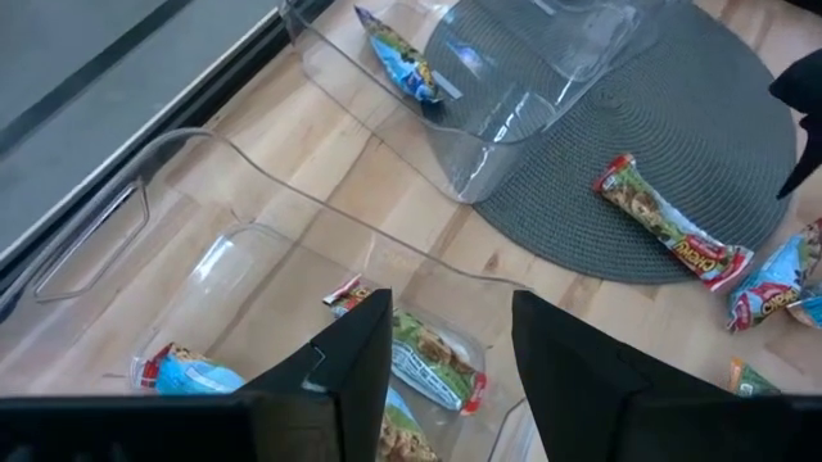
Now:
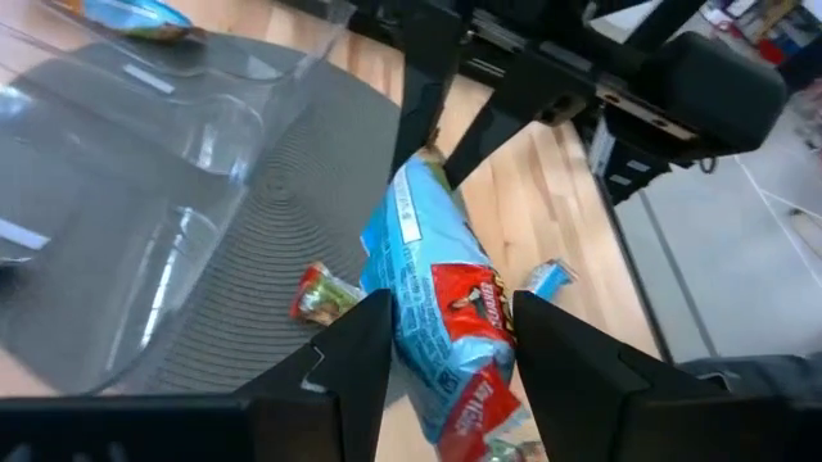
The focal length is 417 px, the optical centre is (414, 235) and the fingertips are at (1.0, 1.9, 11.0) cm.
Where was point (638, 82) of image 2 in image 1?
out of view
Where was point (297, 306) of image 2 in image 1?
[601, 183]
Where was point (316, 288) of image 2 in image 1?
[621, 172]
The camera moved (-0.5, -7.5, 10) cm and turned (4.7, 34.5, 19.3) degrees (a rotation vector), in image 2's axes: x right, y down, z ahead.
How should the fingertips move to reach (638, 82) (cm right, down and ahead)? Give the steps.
In image 1: out of view, so can't triangulate
Depth by eye ≈ 15.4 cm
Right of the camera = (x − centre x) × depth / focal length = (638 − 414) × 15.4 / 417 = 8.3 cm
Down from the camera = (y − centre y) × depth / focal length = (82 − 235) × 15.4 / 417 = -5.7 cm
From the fingertips = (right, down, depth) − fingertips = (8.3, -5.7, 15.4) − (1.0, 1.9, 11.0) = (7.3, -7.6, 4.4) cm
Between the fingers? no
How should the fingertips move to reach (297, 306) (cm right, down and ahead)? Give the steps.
In image 1: (601, 183)
Lens distortion: small
Without the rotation = (601, 183) rotated by (-4.7, -34.5, -19.3) degrees = (322, 207)
Parallax in y = 207 − 306 = -99 px
Pixels from centre = 207 − 235 = -28 px
Depth = (focal length × move down − pixels from centre × move ahead) / parallax = (417 × (-7.5) − (-28) × 10) / (-99) = (-3127.5 − (-280)) / (-99) = -2847.5 / (-99) = 28.8 cm
Right of the camera = (x − centre x) × depth / focal length = (297 − 414) × 28.8 / 417 = -8.1 cm
Down from the camera = (y − centre y) × depth / focal length = (306 − 235) × 28.8 / 417 = 4.9 cm
From the fingertips = (right, down, depth) − fingertips = (-8.1, 4.9, 28.8) − (1.0, 1.9, 11.0) = (-9.1, 3.0, 17.8) cm
Between the fingers? no
